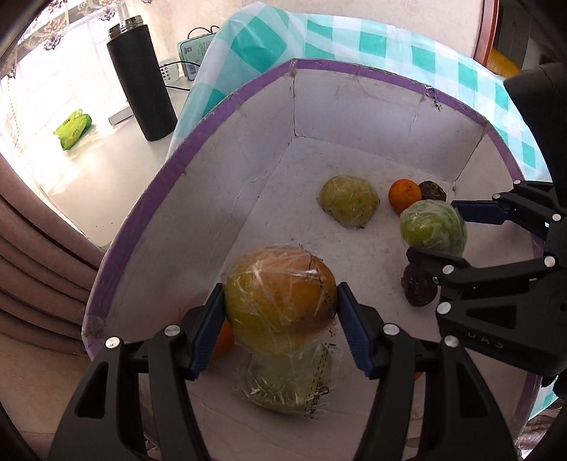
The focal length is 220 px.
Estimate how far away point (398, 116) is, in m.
0.21
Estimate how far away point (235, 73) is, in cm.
18.0
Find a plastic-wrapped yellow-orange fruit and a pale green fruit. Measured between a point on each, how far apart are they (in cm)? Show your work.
Plastic-wrapped yellow-orange fruit: at (280, 292), depth ≈ 9.5 cm
Pale green fruit: at (349, 199), depth ≈ 20.4 cm
Offset across the image ≈ 8.9 cm
Depth offset = 20.4 − 9.5 = 10.9 cm
Distance = √(offset across the image² + depth offset²) = √(8.9² + 10.9²) = 14.1 cm
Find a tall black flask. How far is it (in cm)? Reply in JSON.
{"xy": [138, 80], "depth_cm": 20.2}
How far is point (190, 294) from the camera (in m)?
0.16
